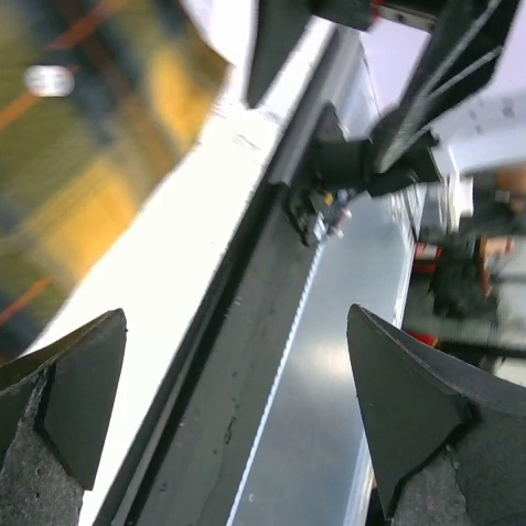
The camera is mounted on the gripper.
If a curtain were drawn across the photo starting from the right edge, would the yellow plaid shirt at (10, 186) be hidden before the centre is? no
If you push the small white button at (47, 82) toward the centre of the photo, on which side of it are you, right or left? left
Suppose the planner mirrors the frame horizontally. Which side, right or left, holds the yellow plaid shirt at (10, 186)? right
